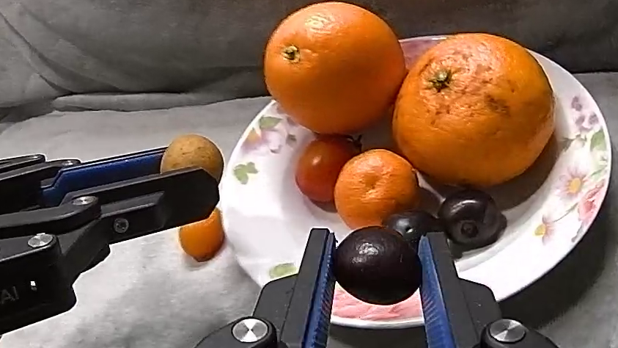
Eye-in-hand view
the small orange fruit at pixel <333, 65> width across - 0.063 meters
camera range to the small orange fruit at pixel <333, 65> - 0.188 meters
